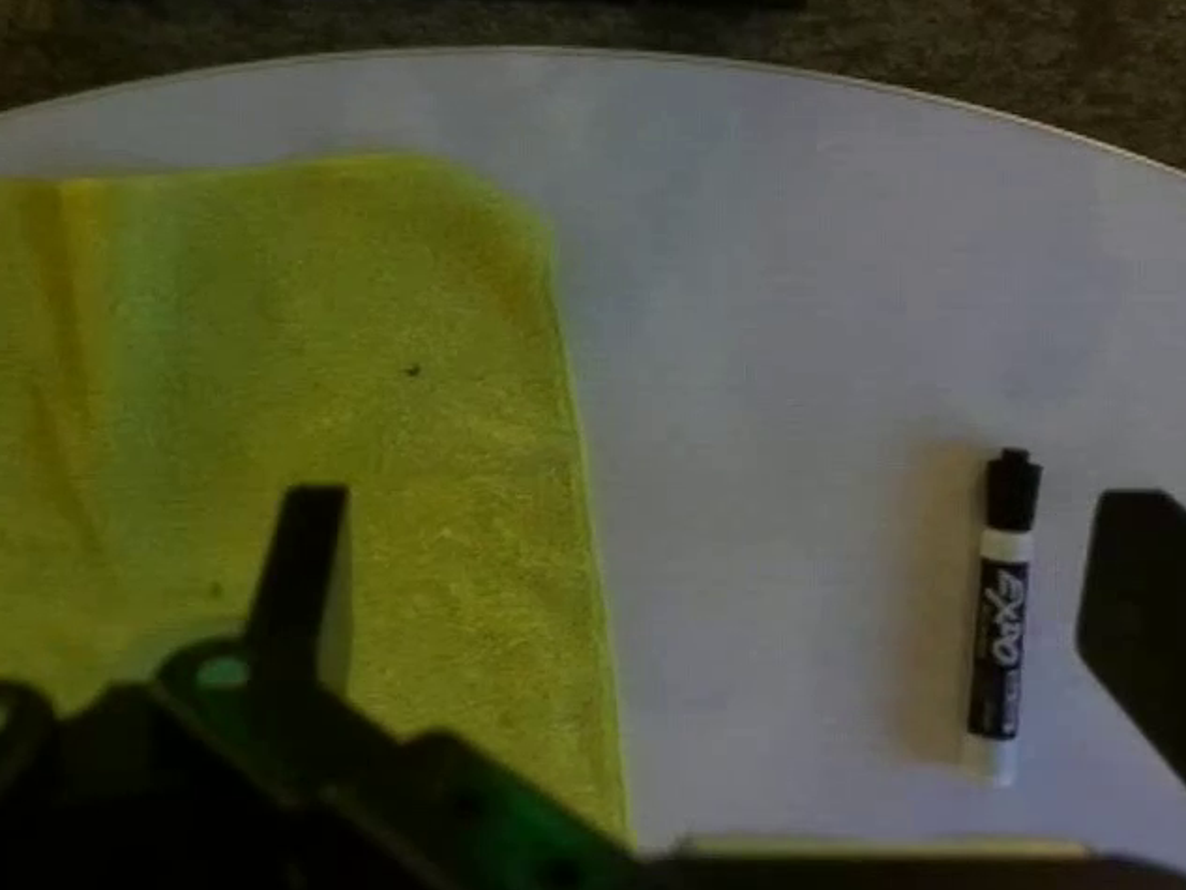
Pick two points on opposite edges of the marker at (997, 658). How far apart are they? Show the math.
Real span ≈ 12.3 cm
Opposite edges: (988, 777), (1014, 449)
Apparent span = √((1014 − 988)² + (777 − 449)²) = 329 px
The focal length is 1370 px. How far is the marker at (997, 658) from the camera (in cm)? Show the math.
Depth = focal length × real span / apparent span = 1370 × 12.3 / 329 = 51.2 cm
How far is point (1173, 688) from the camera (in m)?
0.14
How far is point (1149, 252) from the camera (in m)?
0.48
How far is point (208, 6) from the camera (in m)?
1.19
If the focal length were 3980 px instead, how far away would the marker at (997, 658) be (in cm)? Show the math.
Depth = focal length × real span / apparent span = 3980 × 12.3 / 329 = 148.8 cm
